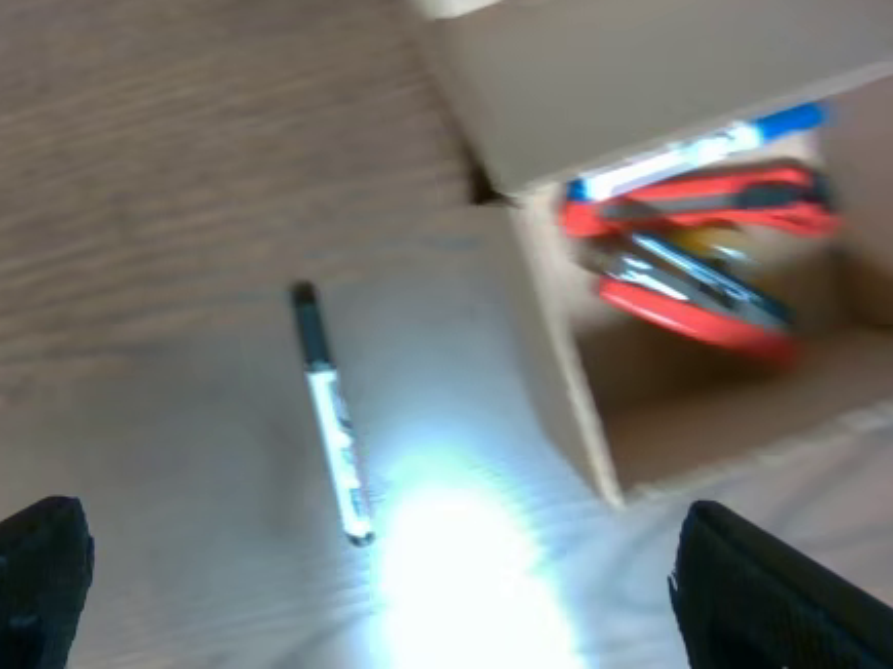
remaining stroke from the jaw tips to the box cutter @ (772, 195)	267 mm
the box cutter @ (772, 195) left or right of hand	Right
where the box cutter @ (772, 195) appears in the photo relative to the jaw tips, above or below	Above
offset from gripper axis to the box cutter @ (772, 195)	210 mm right / 32 mm down
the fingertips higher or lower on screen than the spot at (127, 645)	Higher
